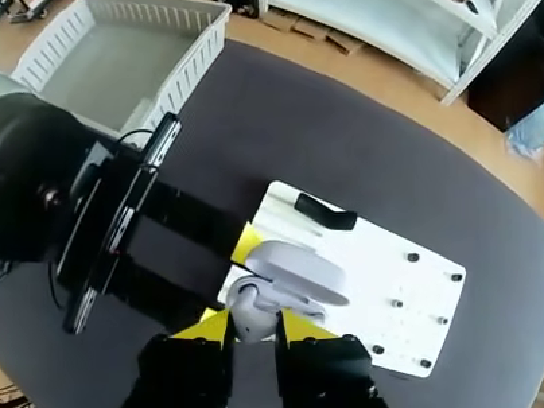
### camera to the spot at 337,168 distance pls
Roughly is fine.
about 35 cm

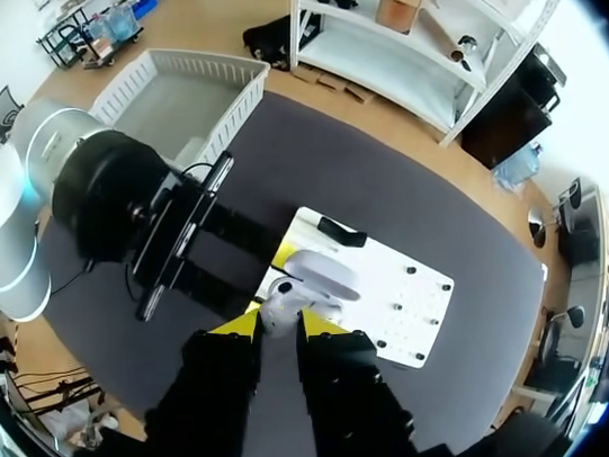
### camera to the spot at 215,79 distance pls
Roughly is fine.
about 40 cm

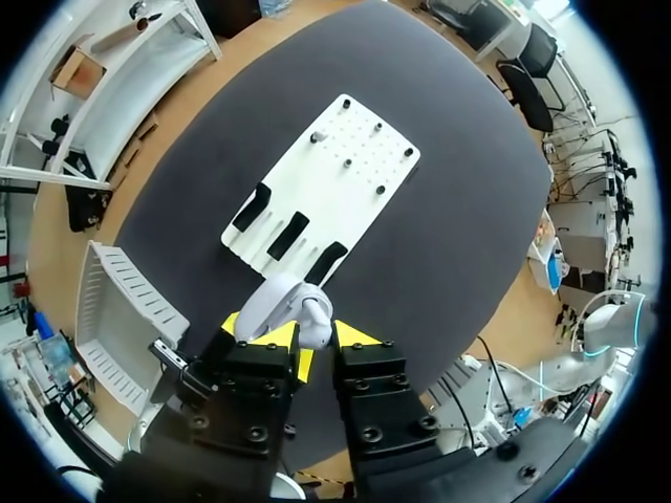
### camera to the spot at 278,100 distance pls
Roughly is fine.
about 30 cm

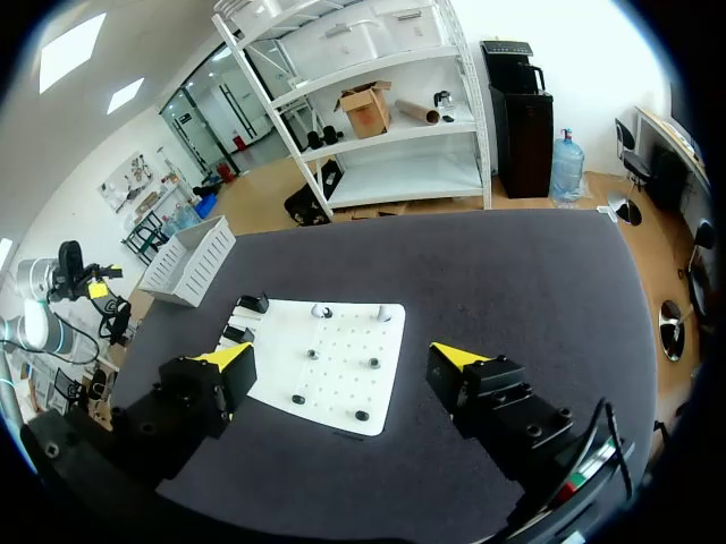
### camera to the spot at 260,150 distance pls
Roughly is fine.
about 360 cm

